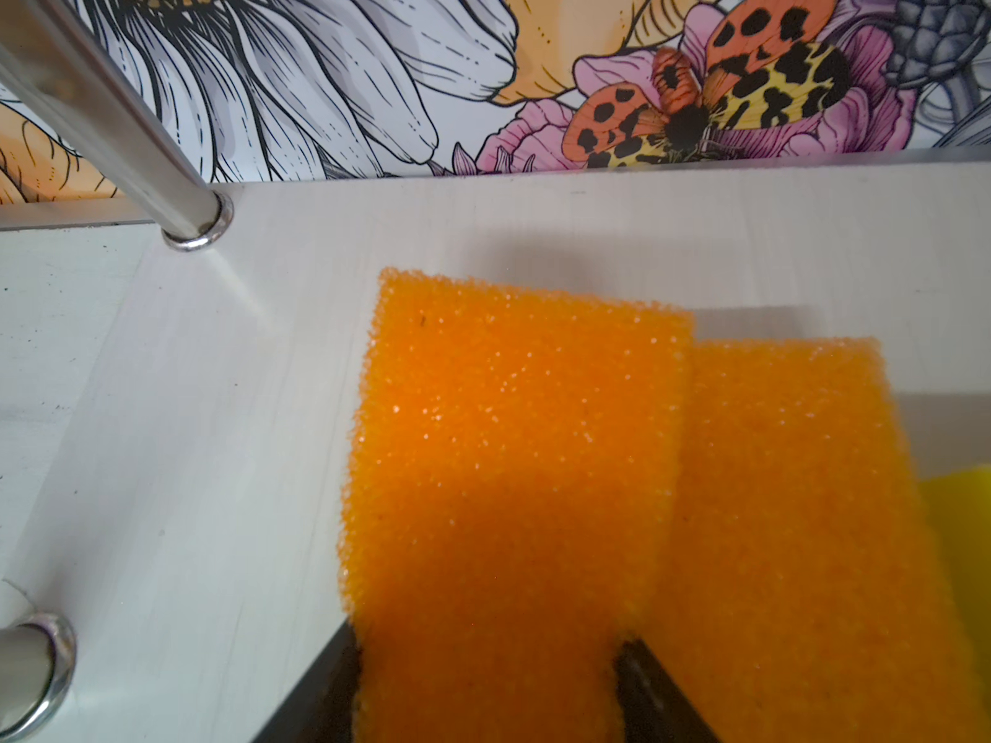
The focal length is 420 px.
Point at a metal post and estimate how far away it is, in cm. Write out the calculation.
Location: (30, 39)
Edges: (55, 129), (115, 66)
Apparent size = sqrt((115 - 55)^2 + (129 - 66)^2) = 87 px
Physical size: about 2.6 cm
Distance = focal length * physical size / apparent size = 420 * 2.6 / 87 = 12.6 cm
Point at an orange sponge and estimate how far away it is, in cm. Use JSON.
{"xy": [517, 426], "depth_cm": 8.6}
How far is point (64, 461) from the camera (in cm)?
14.9
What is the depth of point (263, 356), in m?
0.157
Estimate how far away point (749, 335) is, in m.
0.141
